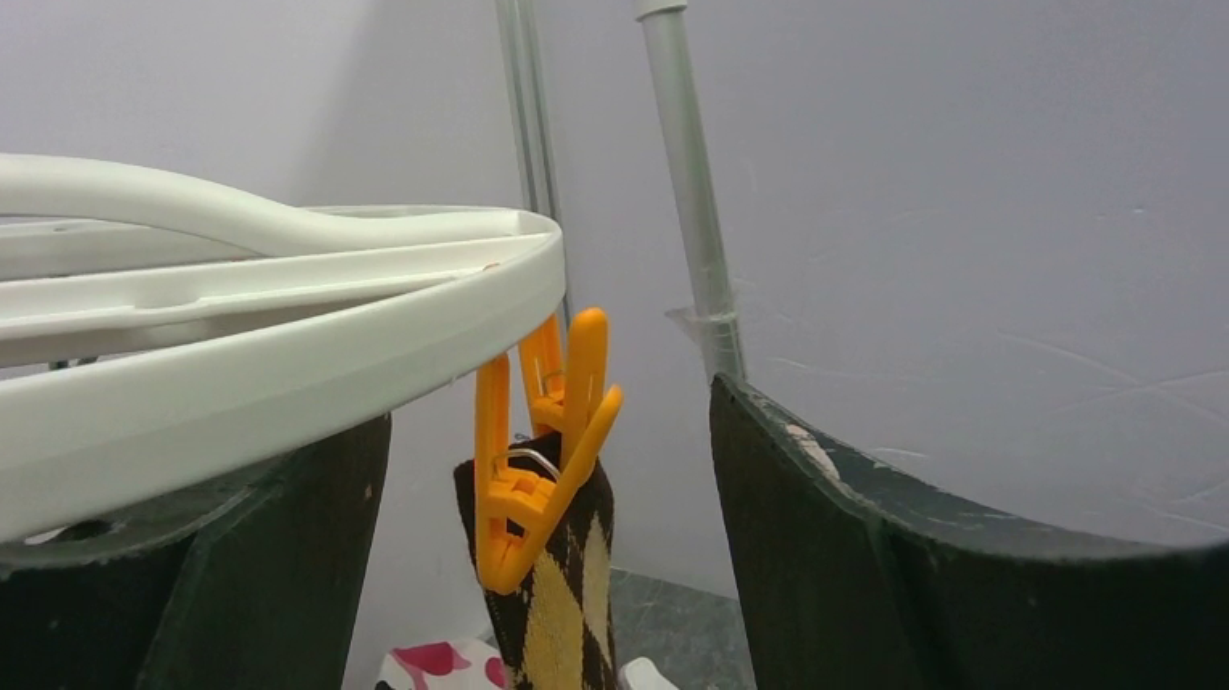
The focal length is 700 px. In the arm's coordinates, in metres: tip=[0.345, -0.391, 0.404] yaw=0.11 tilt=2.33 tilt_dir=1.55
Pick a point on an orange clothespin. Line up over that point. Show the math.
Orange clothespin: pixel (525, 497)
Spot straight below the gripper: (548, 393)
Gap right in the image ~ -0.011 m
Gap up in the image ~ 0.014 m (as if seen from straight overhead; perspective puts the point's pixel below the landing spot)
Image right, in the arm's axes = (cos(yaw), sin(yaw)) = (cos(0.11), sin(0.11)) = (0.994, 0.110)
Image up, in the arm's axes = (-sin(yaw), cos(yaw)) = (-0.110, 0.994)
Move = gap right * image right + gap up * image up = -0.011 * (0.994, 0.110) + 0.014 * (-0.110, 0.994) = (-0.012, 0.013) m
Target = tip + move = (0.345, -0.391) + (-0.012, 0.013) = (0.333, -0.378) m
Distance to move = sqrt((-0.012)**2 + 0.013**2) = 0.018 m
Already lined up (within 0.02 m)? 0.018 < 0.02, so yes
